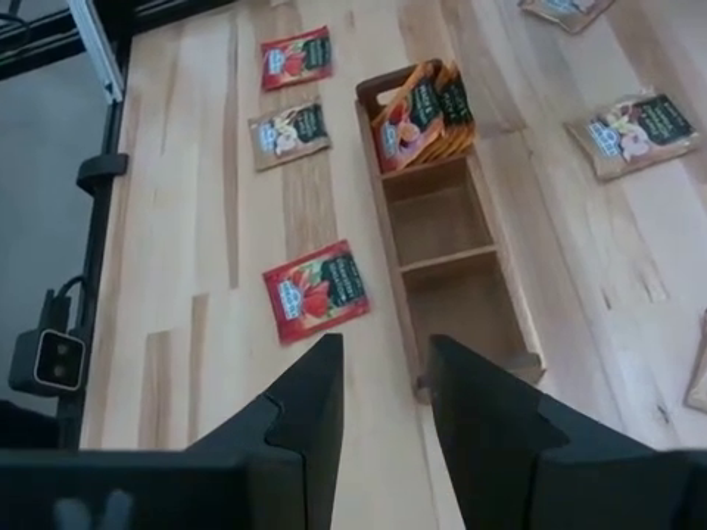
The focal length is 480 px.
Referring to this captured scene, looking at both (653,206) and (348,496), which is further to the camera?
(653,206)

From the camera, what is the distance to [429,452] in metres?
0.315

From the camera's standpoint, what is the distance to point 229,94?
19.79 inches

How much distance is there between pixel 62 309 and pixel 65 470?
43.5cm

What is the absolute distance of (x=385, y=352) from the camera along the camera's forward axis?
0.349 metres

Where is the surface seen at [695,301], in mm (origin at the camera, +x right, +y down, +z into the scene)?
(223, 23, 315)

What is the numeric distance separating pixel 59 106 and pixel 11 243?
2.200ft

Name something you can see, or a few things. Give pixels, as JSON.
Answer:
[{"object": "wooden tray", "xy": [458, 252]}]

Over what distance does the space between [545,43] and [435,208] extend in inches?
7.66

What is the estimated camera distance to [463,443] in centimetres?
8.4

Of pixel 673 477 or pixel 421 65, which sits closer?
pixel 673 477

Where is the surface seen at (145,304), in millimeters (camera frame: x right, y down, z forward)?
(-185, 34, 416)

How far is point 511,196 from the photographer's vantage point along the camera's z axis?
37.7 cm

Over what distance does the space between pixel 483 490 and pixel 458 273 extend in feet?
0.871

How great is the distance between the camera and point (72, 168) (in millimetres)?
1825

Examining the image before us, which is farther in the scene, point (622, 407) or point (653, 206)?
point (653, 206)

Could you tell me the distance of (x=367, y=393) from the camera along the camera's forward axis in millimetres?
339

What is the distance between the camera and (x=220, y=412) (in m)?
0.359
